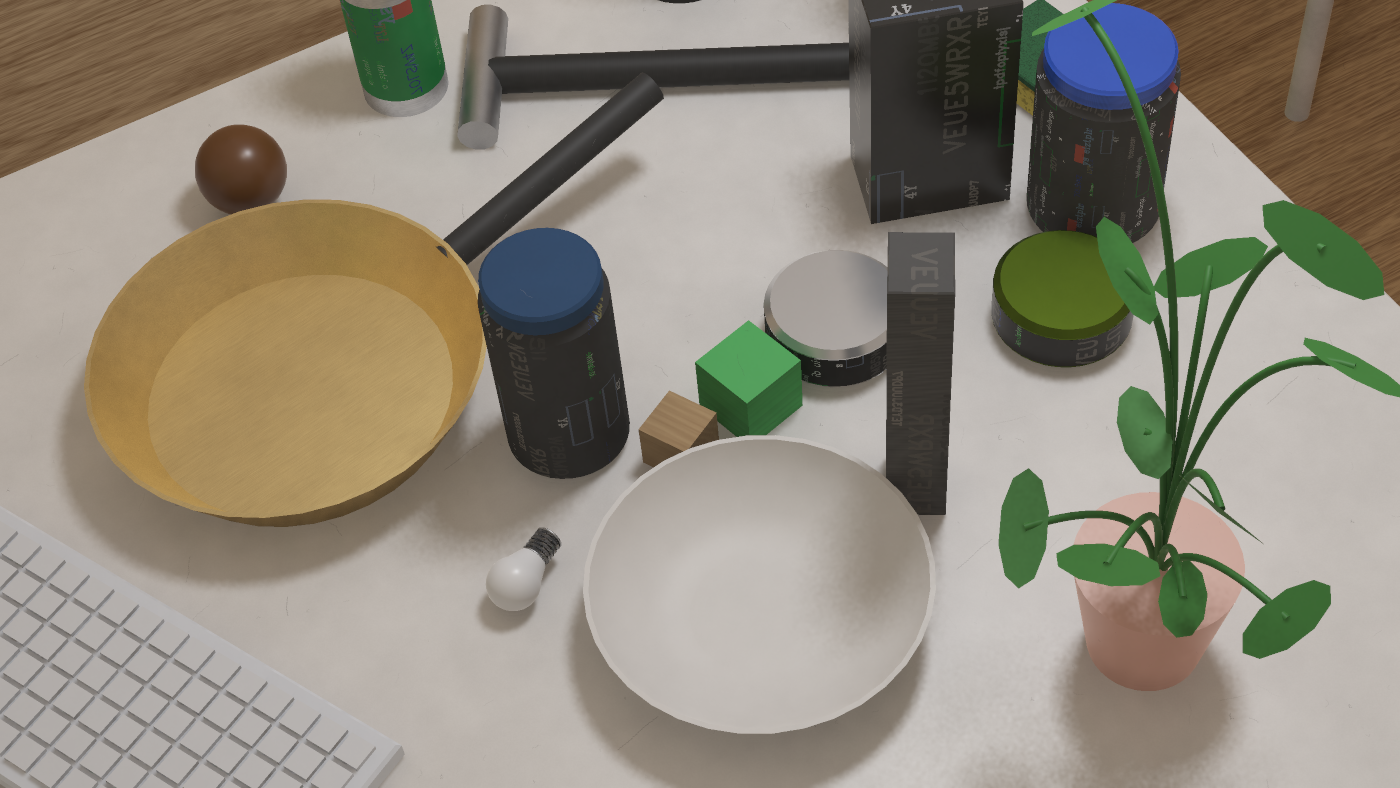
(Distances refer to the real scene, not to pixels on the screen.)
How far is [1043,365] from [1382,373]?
375mm

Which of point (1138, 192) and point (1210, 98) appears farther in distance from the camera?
point (1210, 98)

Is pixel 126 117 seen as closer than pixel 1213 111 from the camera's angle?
Yes

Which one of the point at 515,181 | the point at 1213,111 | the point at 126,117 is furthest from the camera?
the point at 1213,111

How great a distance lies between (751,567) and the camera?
4.115 feet

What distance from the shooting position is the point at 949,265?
44.32 inches

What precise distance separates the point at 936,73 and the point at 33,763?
640mm

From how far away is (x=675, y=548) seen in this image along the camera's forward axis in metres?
1.259

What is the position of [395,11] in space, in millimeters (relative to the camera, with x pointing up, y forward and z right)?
(244, 1420, -194)

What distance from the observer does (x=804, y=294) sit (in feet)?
4.371

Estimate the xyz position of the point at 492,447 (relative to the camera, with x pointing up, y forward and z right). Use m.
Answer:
(-0.032, 1.322, -0.123)

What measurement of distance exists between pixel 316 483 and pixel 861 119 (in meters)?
0.398

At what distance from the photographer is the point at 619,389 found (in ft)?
4.175

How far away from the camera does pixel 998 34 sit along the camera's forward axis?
1.296 m

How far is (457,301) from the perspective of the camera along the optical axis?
1355mm

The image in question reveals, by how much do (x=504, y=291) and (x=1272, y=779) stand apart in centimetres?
47.9

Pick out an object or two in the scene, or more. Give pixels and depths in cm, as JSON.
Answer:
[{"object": "hammer", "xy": [618, 70], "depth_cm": 147.6}, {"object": "can", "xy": [831, 316], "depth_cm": 132.1}]

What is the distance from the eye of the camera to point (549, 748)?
119.7 cm
